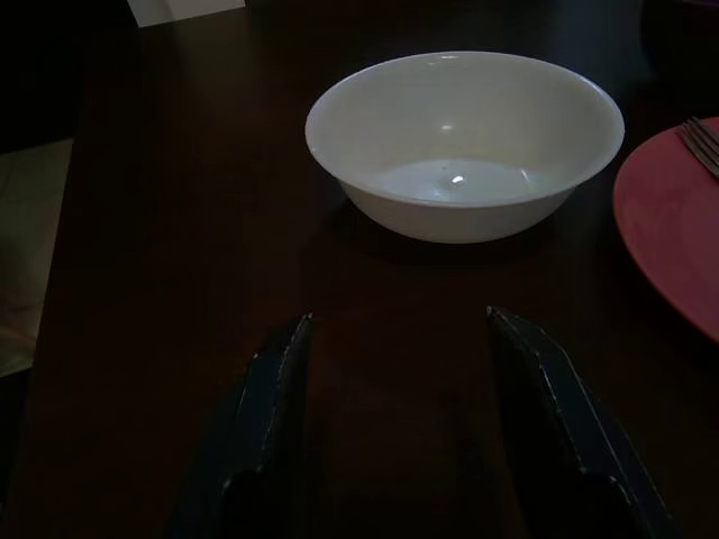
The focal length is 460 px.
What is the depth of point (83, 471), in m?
0.177
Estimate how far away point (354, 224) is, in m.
0.255
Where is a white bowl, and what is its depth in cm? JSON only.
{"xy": [466, 139], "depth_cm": 27.9}
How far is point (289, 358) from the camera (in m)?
0.086
